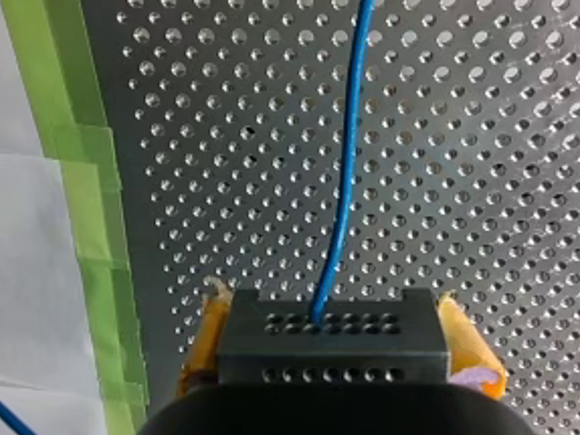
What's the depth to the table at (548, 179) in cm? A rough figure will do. 38
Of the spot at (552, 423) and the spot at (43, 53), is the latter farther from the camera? No
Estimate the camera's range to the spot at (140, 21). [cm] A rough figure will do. 37
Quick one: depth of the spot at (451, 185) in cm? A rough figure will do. 39
